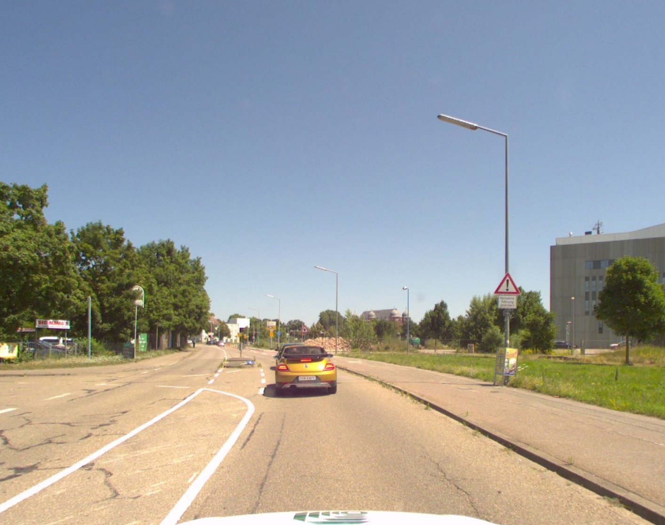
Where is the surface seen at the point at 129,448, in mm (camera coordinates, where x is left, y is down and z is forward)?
(2984, 2683, 6265)

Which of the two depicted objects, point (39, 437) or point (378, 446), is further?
point (39, 437)

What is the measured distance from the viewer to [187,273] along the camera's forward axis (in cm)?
5974

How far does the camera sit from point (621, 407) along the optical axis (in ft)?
31.0

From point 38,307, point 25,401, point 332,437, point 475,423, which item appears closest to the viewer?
point 332,437

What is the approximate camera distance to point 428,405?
32.8ft

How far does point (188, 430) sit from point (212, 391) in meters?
6.38

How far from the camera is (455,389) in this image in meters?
13.3

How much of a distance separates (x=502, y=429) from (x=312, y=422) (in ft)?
11.4

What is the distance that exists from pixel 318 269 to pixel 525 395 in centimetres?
3465

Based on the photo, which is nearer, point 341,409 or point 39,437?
point 39,437

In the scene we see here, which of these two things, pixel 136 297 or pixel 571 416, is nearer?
pixel 571 416

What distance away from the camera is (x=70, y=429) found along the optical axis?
800 centimetres

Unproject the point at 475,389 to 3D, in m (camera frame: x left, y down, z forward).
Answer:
(-4.35, 3.82, 13.50)

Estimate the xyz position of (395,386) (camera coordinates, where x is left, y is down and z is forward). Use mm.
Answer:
(-2015, 3979, 14391)

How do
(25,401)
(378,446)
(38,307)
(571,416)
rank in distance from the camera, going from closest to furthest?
(378,446) → (571,416) → (25,401) → (38,307)

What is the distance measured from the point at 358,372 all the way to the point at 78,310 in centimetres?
2292

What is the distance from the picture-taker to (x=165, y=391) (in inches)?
552

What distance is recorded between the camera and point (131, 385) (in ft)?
51.7

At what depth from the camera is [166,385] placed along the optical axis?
15.7 m

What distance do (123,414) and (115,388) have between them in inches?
250

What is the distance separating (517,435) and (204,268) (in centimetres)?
5527

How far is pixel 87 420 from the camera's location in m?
8.89
